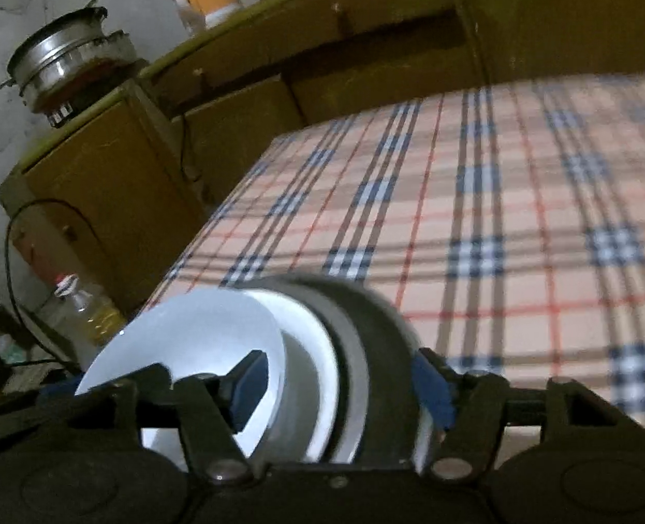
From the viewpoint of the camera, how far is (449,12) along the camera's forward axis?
53.7 centimetres

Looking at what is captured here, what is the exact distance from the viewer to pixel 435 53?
0.600 meters

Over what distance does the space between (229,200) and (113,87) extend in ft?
2.578

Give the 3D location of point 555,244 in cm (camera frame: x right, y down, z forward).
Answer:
(15.9, -1.2, 23.0)

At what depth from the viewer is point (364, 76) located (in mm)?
682

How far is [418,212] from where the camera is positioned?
0.319 metres

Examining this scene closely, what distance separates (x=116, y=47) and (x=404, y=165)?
1277 mm

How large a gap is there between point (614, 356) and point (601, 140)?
0.244 m

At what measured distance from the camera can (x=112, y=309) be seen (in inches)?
41.66

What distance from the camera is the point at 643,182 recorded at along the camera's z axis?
22.8cm

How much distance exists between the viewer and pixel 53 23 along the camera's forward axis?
69.4 centimetres

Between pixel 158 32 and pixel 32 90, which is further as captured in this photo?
pixel 158 32

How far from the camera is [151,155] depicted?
3.096 ft

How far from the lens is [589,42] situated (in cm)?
45.5

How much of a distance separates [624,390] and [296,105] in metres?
0.779

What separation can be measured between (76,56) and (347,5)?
0.761 metres

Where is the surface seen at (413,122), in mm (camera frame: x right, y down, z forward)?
(116, -180, 465)

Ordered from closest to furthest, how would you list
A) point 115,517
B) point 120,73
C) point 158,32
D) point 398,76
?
1. point 115,517
2. point 398,76
3. point 120,73
4. point 158,32

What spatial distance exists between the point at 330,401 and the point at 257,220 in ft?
0.968

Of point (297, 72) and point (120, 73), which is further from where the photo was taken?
point (120, 73)

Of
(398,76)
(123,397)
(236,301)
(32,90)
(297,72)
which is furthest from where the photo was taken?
(32,90)

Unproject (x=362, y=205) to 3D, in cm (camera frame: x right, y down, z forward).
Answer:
(3.7, -5.4, 36.2)
